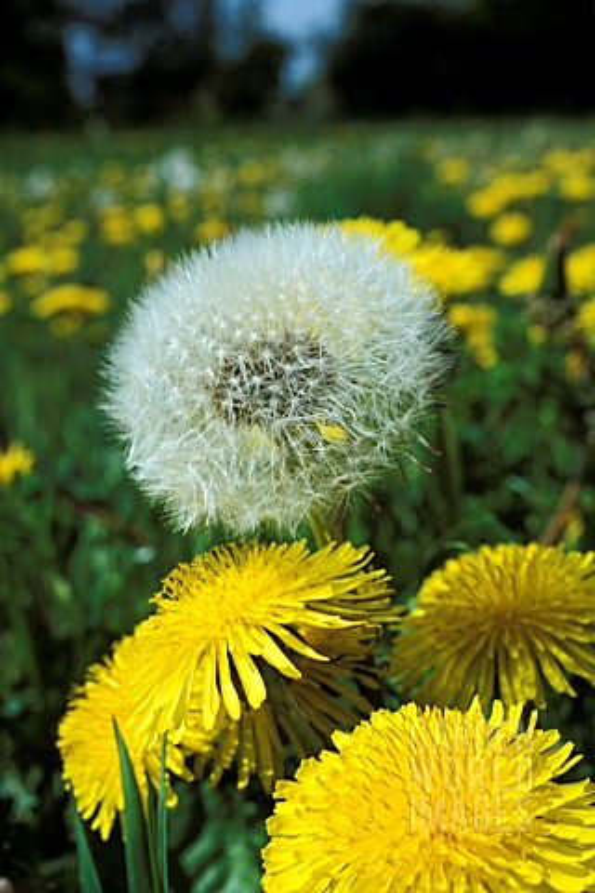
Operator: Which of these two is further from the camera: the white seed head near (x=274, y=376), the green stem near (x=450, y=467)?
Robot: The green stem
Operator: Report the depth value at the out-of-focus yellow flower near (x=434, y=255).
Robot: 0.338 m
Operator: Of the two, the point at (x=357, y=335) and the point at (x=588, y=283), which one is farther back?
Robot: The point at (x=588, y=283)
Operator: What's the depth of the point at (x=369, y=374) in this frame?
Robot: 0.239 m
